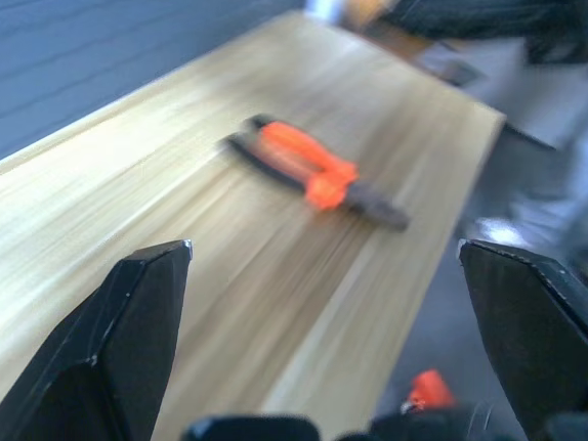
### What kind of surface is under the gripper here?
A light wooden tabletop

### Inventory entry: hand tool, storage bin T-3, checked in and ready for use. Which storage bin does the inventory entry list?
The entry lists storage bin T-3.

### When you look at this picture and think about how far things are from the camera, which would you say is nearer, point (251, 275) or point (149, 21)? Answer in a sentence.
Point (251, 275) is nearer the lens.

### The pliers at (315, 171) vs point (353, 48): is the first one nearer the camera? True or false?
True

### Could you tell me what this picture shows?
A blurry view past dark gripper fingers shows a pair of orange and black pliers lying on a light wooden surface, with a dim, cluttered area beyond its edge.

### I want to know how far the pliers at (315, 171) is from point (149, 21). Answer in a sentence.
It's about 18.3 centimetres.

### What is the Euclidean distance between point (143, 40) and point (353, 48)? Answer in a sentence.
I get 25.9 centimetres.

